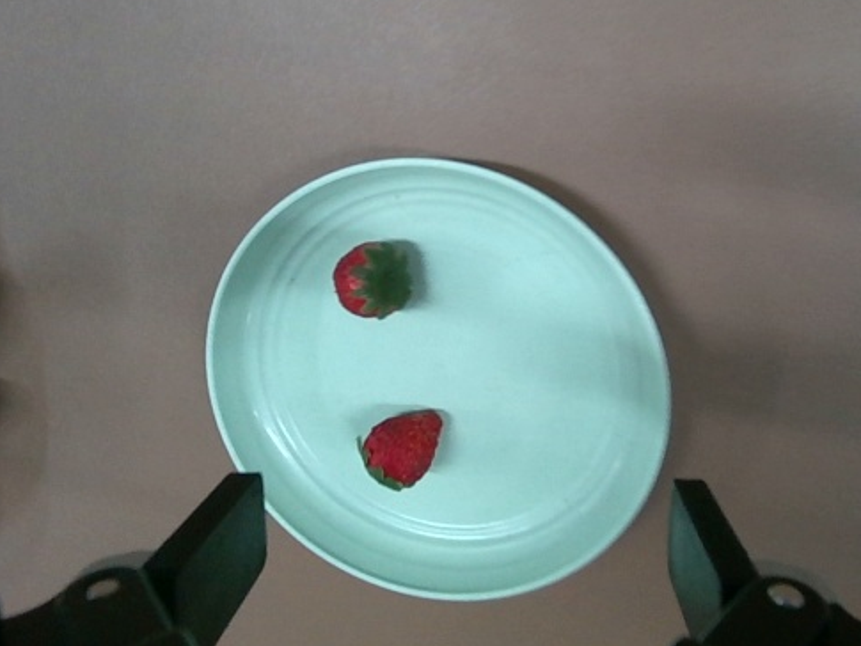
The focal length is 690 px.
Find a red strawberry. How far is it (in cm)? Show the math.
Position in the image: (396, 453)
Endpoints: (373, 476), (437, 412)
Span in pixels = √((437 − 373)² + (476 − 412)²) = 91 px
True span ≈ 3.8 cm
Depth = focal length × true span / span in pixels = 690 × 3.8 / 91 = 28.8 cm
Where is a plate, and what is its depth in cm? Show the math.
Position in the image: (528, 338)
Endpoints: (208, 378), (666, 378)
Span in pixels = 666 − 208 = 458 px
True span ≈ 19.7 cm
Depth = focal length × true span / span in pixels = 690 × 19.7 / 458 = 29.7 cm
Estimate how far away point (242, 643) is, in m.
0.370
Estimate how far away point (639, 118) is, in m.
0.268
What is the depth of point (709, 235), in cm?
27.4
